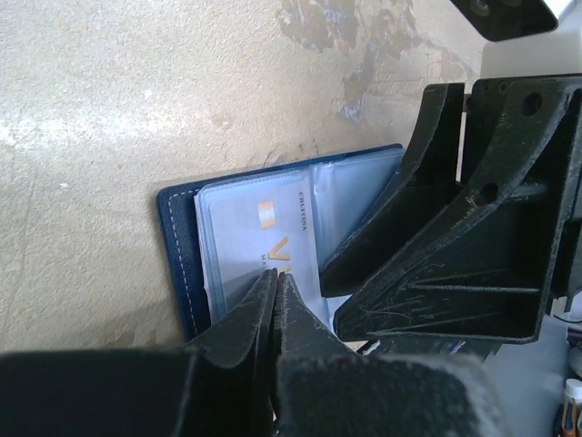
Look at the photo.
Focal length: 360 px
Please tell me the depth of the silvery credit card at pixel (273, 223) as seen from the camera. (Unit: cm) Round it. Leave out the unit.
15

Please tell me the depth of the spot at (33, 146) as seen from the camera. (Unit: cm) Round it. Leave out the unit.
10

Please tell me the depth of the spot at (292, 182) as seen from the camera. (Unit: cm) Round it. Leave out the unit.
16

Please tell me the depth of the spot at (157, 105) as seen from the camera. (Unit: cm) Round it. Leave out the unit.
12

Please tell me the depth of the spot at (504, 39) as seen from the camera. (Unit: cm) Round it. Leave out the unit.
16

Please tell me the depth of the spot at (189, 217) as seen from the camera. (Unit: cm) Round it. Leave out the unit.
13

